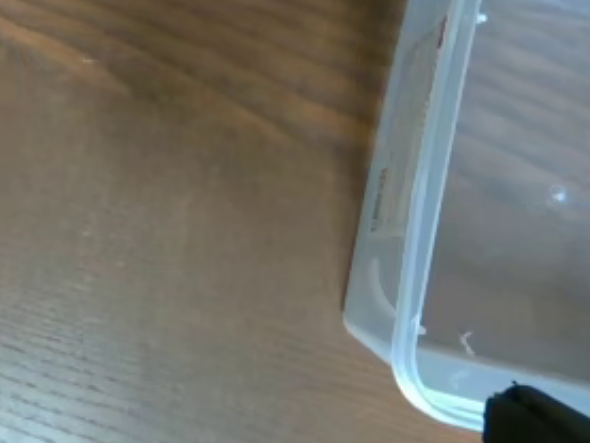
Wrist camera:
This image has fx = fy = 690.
<question>For this image, determine the depth of the point at (x=122, y=109). A rough figure will do. Reply in plain English.</question>
<answer>From the lens, the point at (x=122, y=109) is about 30 cm away.</answer>
<question>So how far away from us is the point at (x=484, y=33) in this picture? A rough figure will do. Reply in plain English.</question>
<answer>The point at (x=484, y=33) has a depth from the camera of 33 cm.</answer>
<question>Say the depth of the point at (x=254, y=427). A rough figure will do. Reply in plain English.</question>
<answer>The camera's distance to the point at (x=254, y=427) comes out to 31 cm.</answer>
<question>How far does the point at (x=92, y=226) lie from the point of view of this shot? A rough figure will do. Reply in plain English.</question>
<answer>From where the picture was taken, the point at (x=92, y=226) is about 29 cm away.</answer>
<question>Okay, the point at (x=50, y=363) versus the point at (x=588, y=118): which one's closer to the camera? Reply in plain English.</question>
<answer>Of the point at (x=588, y=118) and the point at (x=50, y=363), the one nearer the lens is the point at (x=50, y=363).</answer>
